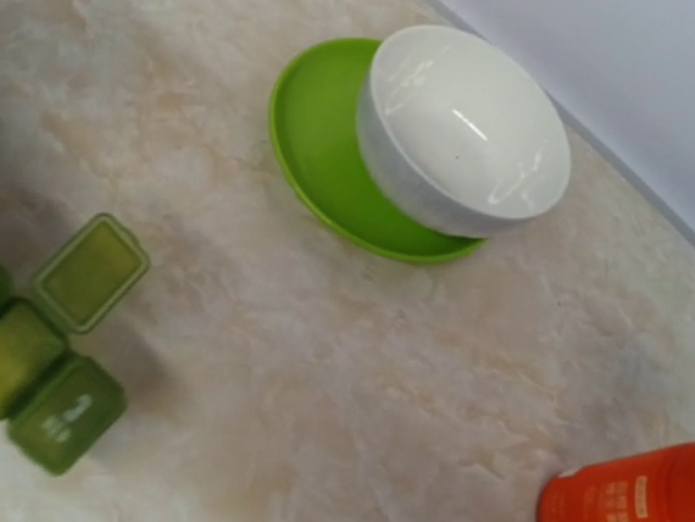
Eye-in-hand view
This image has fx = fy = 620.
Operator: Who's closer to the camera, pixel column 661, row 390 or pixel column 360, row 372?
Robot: pixel column 360, row 372
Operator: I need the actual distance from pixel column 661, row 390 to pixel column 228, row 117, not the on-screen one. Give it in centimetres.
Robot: 32.0
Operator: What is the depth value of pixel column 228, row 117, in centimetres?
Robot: 33.3
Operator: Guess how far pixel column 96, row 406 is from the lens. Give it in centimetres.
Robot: 21.4
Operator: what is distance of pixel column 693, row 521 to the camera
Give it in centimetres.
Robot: 22.1
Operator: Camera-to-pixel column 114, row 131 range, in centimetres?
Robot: 30.3
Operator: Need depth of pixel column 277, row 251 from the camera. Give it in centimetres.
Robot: 31.1
